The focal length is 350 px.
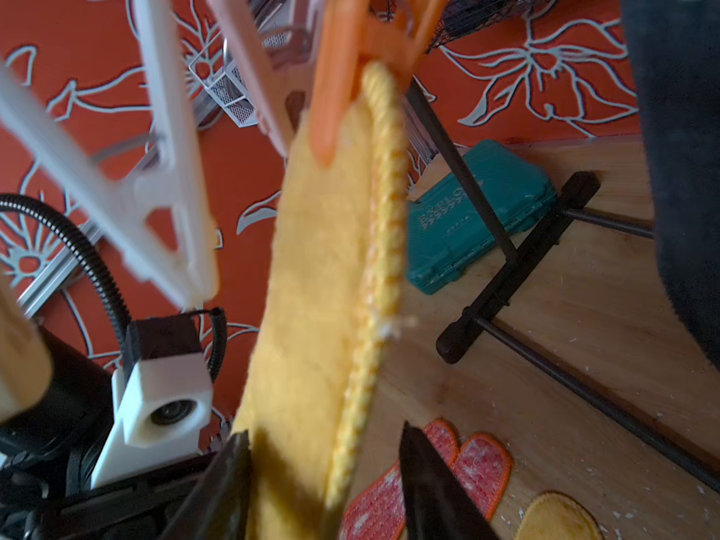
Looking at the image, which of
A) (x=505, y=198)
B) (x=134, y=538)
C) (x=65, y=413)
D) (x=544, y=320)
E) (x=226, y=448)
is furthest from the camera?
(x=505, y=198)

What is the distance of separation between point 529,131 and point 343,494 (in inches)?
28.19

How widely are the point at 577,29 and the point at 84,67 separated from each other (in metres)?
0.712

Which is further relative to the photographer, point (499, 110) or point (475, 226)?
point (499, 110)

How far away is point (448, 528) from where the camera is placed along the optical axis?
0.069 m

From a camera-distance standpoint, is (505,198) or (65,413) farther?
(505,198)

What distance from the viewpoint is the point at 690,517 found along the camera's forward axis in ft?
0.999

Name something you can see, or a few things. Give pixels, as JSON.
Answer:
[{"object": "orange peg", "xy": [339, 53]}, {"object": "mustard yellow insole", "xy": [323, 270]}]

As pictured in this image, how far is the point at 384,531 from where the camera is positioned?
1.370 feet

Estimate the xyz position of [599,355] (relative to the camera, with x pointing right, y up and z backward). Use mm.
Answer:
(249, -83, -401)

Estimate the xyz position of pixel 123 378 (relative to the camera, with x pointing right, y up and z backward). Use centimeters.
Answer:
(-11.5, -4.9, -16.1)

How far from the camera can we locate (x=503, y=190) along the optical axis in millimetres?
542

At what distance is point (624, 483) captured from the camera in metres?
0.336

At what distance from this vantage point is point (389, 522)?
0.420m

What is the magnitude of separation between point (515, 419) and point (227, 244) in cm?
53.2

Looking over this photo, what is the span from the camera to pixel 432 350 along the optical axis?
0.526 metres

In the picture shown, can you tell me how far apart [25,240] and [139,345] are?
53.6cm

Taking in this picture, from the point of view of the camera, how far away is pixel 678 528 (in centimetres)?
30.5
